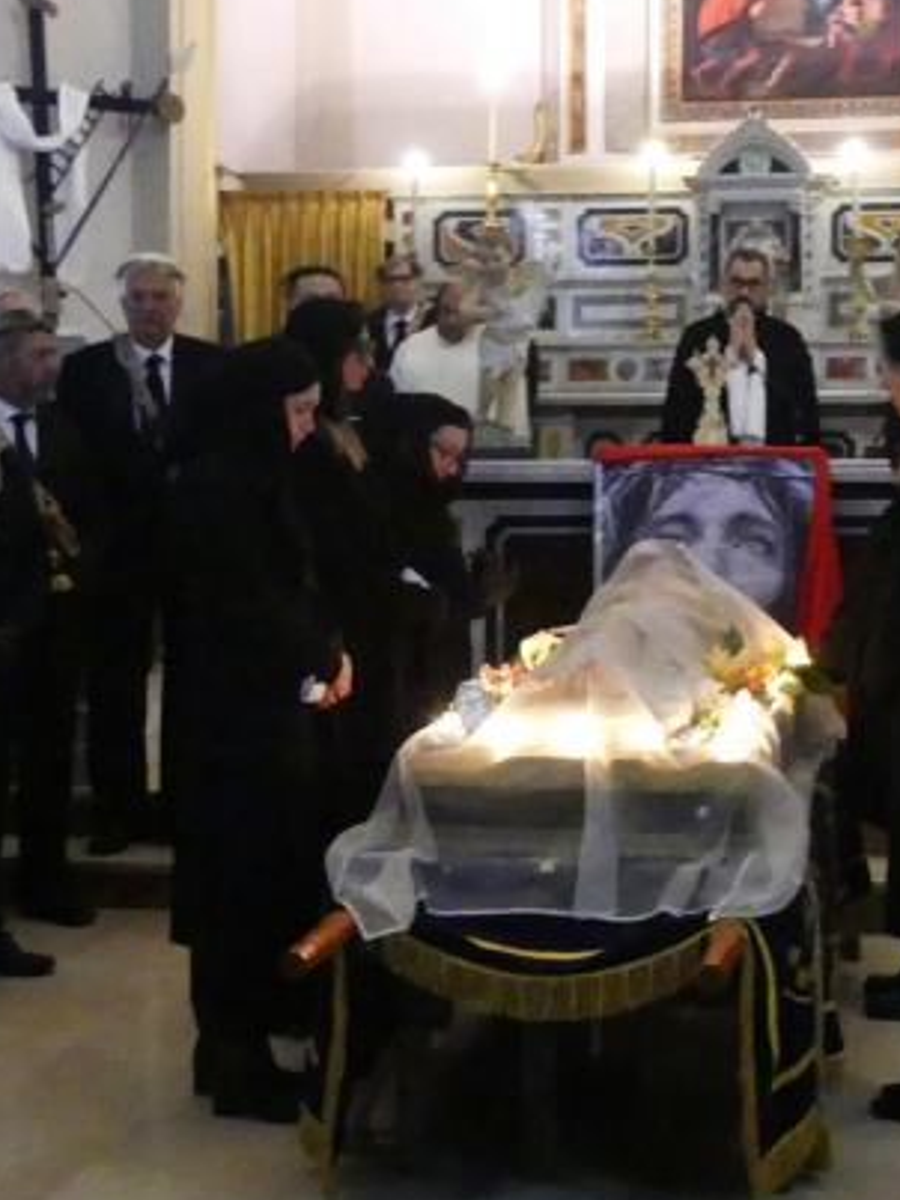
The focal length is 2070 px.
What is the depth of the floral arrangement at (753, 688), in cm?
509.0
